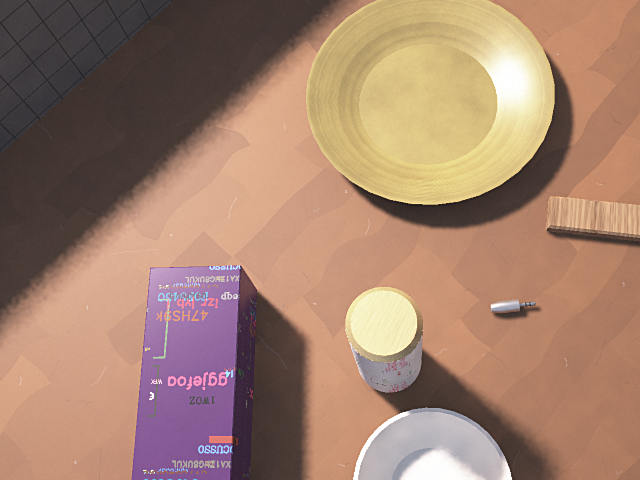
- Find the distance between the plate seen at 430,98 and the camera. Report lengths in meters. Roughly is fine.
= 0.73
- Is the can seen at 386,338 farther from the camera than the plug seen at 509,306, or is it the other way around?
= plug
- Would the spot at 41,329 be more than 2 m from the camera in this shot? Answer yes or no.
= No
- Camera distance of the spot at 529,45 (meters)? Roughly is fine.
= 0.72
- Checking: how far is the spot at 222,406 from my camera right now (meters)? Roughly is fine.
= 0.58
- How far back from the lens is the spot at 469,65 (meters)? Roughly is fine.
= 0.74
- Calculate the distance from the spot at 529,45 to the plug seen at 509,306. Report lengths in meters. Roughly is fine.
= 0.25
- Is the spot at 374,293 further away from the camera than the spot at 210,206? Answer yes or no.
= No
